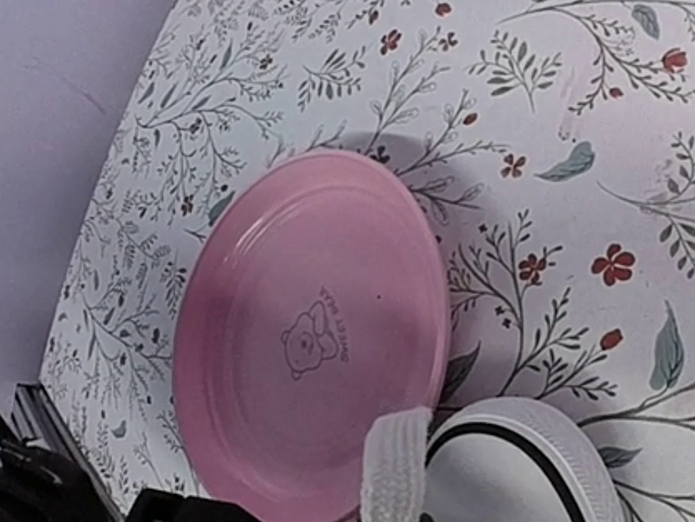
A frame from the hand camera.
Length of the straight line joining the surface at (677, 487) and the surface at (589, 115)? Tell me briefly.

Roughly 15.6 centimetres.

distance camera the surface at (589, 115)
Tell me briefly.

Around 22.6 centimetres.

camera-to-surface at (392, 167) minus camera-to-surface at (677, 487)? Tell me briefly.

By about 13.2 centimetres.

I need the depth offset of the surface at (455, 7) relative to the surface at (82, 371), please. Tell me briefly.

About -21.0 centimetres.

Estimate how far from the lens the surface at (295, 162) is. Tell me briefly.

Depth: 31.0 centimetres.

